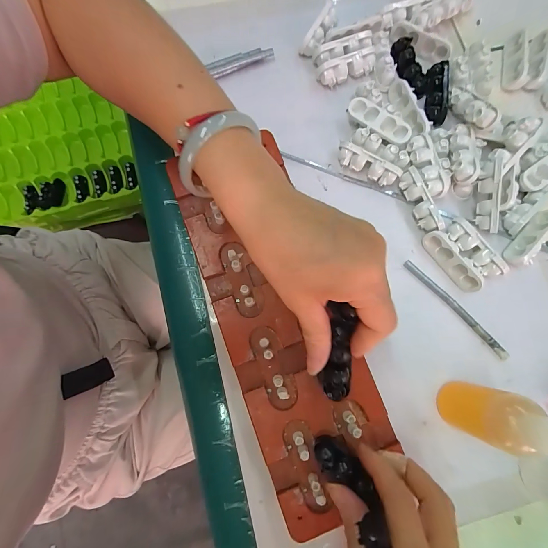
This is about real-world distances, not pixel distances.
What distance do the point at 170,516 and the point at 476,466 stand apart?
106.9 cm

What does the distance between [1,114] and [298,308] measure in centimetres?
74.5

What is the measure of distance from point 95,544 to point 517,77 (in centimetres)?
148.5

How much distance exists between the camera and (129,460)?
36.6cm

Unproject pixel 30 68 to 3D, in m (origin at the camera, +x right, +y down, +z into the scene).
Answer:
(-0.156, -0.131, 0.195)

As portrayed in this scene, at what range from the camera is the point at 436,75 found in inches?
11.32

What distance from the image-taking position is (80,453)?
1.094ft

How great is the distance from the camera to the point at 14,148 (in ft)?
1.890

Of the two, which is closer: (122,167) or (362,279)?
(362,279)

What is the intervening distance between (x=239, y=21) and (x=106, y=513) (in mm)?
1323

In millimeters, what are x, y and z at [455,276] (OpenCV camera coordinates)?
(161, 2, 257)

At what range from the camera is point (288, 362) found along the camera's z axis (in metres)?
0.230

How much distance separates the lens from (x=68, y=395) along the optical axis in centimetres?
28.9

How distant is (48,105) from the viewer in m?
0.602

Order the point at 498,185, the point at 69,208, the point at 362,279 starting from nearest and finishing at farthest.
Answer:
the point at 362,279 < the point at 498,185 < the point at 69,208

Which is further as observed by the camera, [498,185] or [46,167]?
[46,167]

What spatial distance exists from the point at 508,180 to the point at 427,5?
0.654 ft

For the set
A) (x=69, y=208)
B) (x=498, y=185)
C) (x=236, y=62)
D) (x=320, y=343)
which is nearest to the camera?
(x=320, y=343)

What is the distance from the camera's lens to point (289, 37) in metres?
0.311

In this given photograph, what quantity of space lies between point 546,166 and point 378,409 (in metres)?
0.267

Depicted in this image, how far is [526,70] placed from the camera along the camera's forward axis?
292mm

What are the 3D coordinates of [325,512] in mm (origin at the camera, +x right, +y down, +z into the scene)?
(37, 172, 205)

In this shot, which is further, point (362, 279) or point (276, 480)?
point (276, 480)
